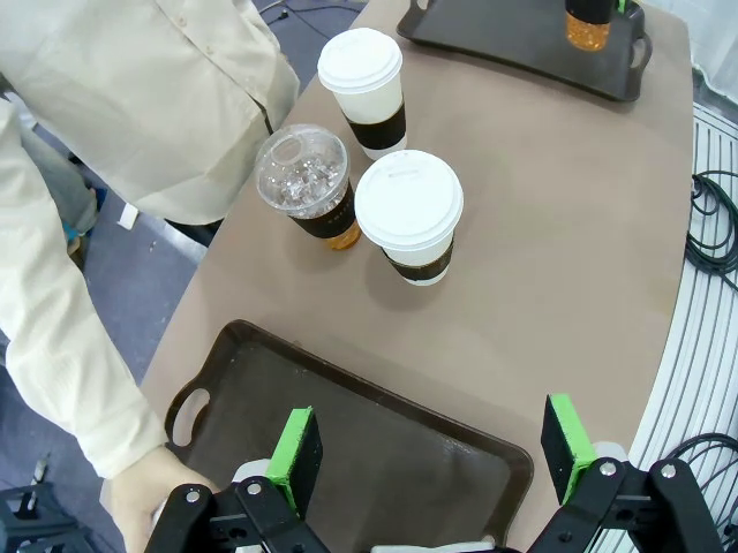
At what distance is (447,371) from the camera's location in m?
0.448

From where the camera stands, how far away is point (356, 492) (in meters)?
0.423

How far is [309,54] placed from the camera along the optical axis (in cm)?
181.6

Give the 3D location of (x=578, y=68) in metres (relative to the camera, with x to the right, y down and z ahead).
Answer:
(0.321, -0.328, 0.525)

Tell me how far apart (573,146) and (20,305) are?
64.6cm

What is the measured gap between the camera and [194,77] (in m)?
0.463

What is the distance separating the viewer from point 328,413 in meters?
0.457

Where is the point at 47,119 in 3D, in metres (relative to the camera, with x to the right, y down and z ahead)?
(-0.394, -0.201, 0.377)

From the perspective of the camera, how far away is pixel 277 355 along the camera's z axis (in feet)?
1.608

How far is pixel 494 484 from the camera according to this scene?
39.8 cm

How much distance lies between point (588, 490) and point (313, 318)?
17.02 inches

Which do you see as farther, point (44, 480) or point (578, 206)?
point (44, 480)

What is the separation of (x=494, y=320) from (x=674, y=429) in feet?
1.217

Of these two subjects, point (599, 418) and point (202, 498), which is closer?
point (202, 498)

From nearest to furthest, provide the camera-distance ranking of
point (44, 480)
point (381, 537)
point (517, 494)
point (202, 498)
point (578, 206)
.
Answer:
point (202, 498) < point (517, 494) < point (381, 537) < point (578, 206) < point (44, 480)

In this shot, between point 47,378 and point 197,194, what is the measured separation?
37.6cm

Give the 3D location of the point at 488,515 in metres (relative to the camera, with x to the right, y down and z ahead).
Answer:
(0.129, 0.250, 0.388)

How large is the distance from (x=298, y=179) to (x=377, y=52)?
162mm

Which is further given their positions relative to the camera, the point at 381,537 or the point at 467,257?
the point at 467,257

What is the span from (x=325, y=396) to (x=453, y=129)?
1.257 feet

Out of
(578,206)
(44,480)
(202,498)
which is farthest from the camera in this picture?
(44,480)

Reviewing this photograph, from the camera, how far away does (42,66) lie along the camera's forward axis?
310mm

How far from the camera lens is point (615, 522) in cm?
8.1
